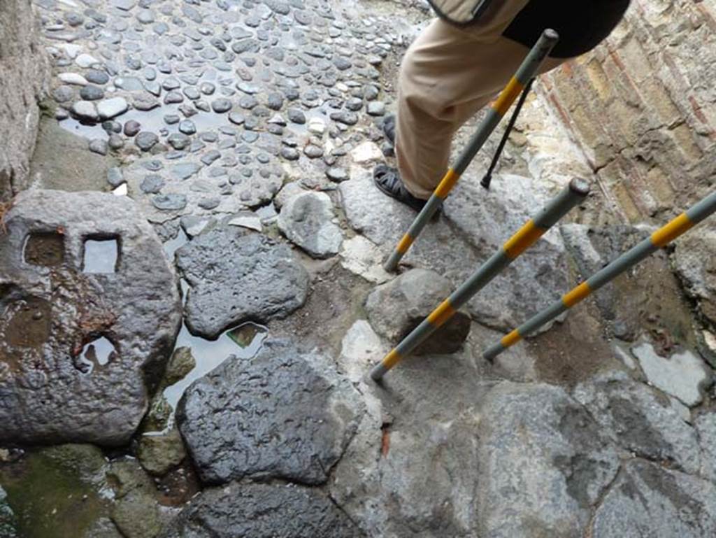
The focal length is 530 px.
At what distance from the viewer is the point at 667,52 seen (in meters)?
2.42

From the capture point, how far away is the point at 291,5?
3.05 meters

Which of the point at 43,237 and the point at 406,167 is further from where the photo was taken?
the point at 406,167

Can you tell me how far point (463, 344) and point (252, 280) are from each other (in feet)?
2.58

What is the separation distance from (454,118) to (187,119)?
117 cm

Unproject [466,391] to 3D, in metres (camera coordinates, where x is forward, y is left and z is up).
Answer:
(1.80, -0.37, -0.41)

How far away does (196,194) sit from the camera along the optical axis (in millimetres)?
2062

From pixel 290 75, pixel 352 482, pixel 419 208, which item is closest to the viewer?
pixel 352 482

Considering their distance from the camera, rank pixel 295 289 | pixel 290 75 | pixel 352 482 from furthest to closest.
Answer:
pixel 290 75, pixel 295 289, pixel 352 482

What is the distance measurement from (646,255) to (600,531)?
2.73 feet

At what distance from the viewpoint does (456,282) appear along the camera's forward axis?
6.82ft

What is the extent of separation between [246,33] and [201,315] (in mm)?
1707

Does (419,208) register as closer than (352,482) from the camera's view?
No

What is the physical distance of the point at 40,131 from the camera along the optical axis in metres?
2.03

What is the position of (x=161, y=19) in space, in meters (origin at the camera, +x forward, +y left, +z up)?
(2.64, 0.97, 1.23)

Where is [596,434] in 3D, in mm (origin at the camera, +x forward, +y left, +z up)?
(1786, -796, -554)

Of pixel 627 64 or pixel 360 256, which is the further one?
pixel 627 64

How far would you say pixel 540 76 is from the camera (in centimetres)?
316

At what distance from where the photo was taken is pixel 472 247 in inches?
87.3

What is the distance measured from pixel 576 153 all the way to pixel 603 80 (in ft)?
1.26

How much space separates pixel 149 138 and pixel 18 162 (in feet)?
1.71

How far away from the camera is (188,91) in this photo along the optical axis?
94.1 inches

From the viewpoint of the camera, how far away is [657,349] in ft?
7.05
